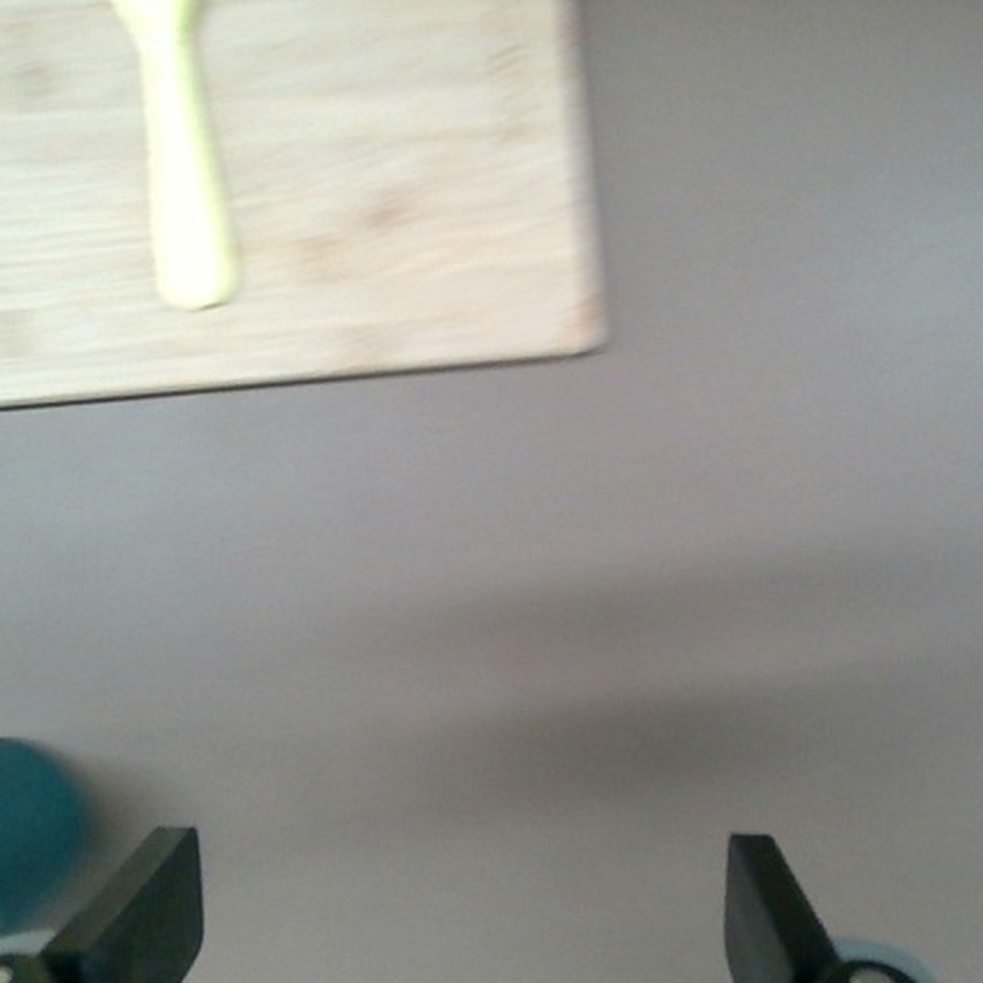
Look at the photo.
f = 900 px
For the next grasp on the board seen at [368, 202], shift left or shift right? Answer: left
Approach-axis distance from fingertips to the board seen at [368, 202], please. No need to be exact. Answer: 23 cm
